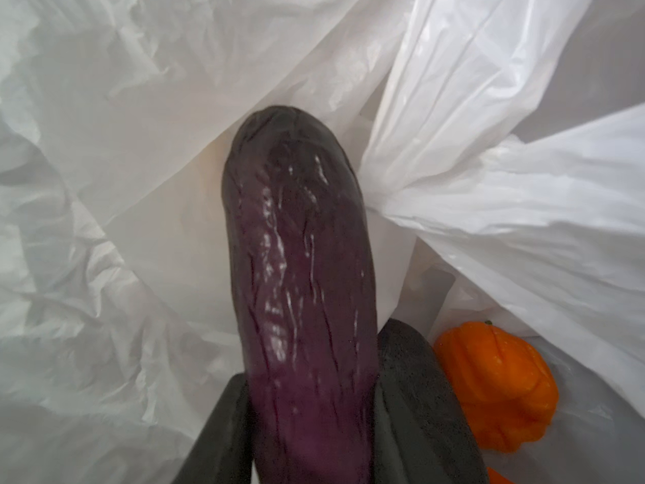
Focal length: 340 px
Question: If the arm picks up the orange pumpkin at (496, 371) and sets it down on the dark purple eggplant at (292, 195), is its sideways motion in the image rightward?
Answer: No.

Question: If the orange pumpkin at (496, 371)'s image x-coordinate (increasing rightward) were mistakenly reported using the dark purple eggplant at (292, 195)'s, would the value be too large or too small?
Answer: Too small.

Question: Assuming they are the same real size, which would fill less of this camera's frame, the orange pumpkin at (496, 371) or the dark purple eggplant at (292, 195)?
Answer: The orange pumpkin.

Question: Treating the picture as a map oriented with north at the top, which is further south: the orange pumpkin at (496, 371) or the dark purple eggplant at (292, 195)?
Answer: The orange pumpkin.

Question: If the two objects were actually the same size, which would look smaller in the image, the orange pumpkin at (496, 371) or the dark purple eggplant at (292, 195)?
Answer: The orange pumpkin.

